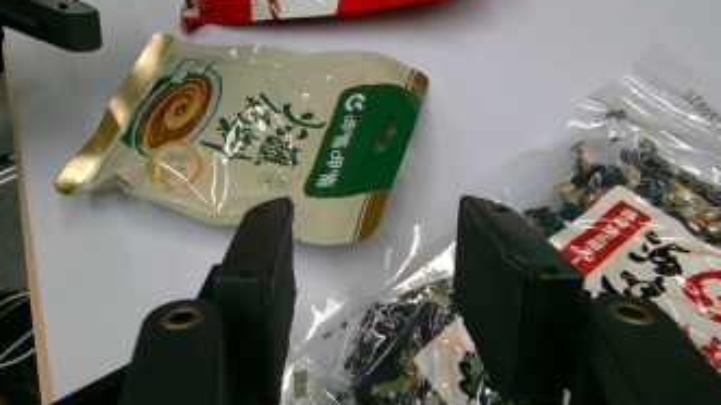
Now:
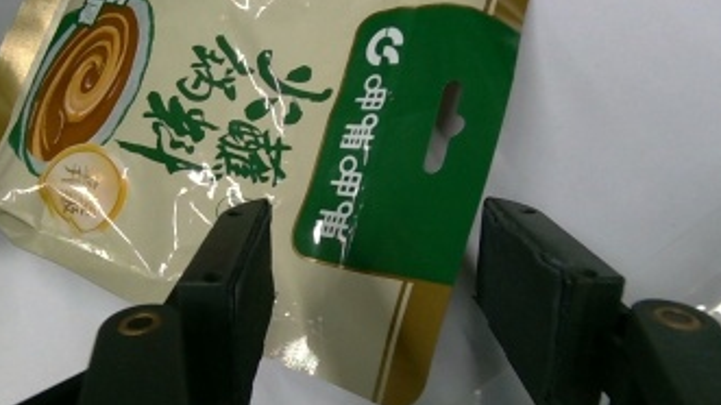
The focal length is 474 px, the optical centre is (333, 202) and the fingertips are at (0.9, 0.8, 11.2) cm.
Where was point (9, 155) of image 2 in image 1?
[123, 146]
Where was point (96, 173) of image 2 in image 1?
[186, 156]
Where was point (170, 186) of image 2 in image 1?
[230, 166]
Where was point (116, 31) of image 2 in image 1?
[197, 87]
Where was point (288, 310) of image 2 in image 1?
[303, 220]
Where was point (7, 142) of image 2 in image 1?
[120, 140]
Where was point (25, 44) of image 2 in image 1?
[131, 91]
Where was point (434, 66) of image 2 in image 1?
[381, 110]
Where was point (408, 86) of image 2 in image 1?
[367, 119]
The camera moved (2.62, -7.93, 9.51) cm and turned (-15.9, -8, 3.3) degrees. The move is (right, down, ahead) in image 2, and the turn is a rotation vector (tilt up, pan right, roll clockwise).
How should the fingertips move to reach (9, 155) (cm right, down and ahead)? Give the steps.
Match in image 1: (123, 146)
Lens distortion: small
Without the rotation = (123, 146) rotated by (15.9, 8, -3.3) degrees = (180, 22)
Shift in x = 180 - 9 = 171 px
Pixels from centre = 180 - 333 = -153 px
Depth = (focal length * move right - pixels from centre * move ahead) / shift = (474 * 2.62 - (-153) * 9.51) / 171 = (1241.88 - (-1455.03)) / 171 = 2696.91 / 171 = 15.8 cm
Right of the camera = (x - centre x) * depth / focal length = (9 - 333) * 15.8 / 474 = -10.8 cm
Down from the camera = (y - centre y) * depth / focal length = (155 - 202) * 15.8 / 474 = -1.6 cm
Offset = (right, down, depth) - fingertips = (-10.8, -1.6, 15.8) - (0.9, 0.8, 11.2) = (-11.7, -2.4, 4.6) cm
Between the fingers? no
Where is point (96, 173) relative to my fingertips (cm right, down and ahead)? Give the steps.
Match in image 1: (186, 156)
Lens distortion: small
Without the rotation = (186, 156) rotated by (15.9, 8, -3.3) degrees = (243, 27)
Shift in x = 243 - 96 = 147 px
Pixels from centre = 243 - 333 = -90 px
Depth = (focal length * move right - pixels from centre * move ahead) / shift = (474 * 2.62 - (-90) * 9.51) / 147 = (1241.88 - (-855.9)) / 147 = 2097.78 / 147 = 14.3 cm
Right of the camera = (x - centre x) * depth / focal length = (96 - 333) * 14.3 / 474 = -7.2 cm
Down from the camera = (y - centre y) * depth / focal length = (173 - 202) * 14.3 / 474 = -0.9 cm
Offset = (right, down, depth) - fingertips = (-7.2, -0.9, 14.3) - (0.9, 0.8, 11.2) = (-8.1, -1.7, 3.1) cm
Between the fingers? no
